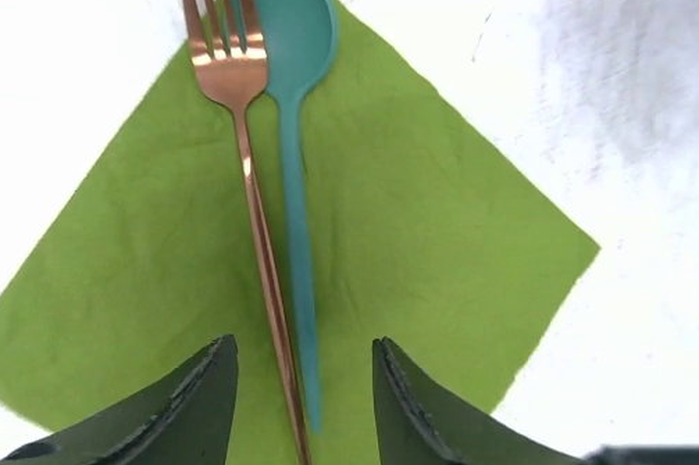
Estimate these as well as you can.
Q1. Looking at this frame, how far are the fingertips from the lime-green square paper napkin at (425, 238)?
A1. 4.2 inches

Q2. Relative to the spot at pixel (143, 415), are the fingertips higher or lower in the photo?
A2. higher

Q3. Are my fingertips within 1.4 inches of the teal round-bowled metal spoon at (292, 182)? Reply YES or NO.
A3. NO

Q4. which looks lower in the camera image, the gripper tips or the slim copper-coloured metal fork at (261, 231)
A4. the gripper tips

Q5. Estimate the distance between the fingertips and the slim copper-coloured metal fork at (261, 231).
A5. 3.0 inches

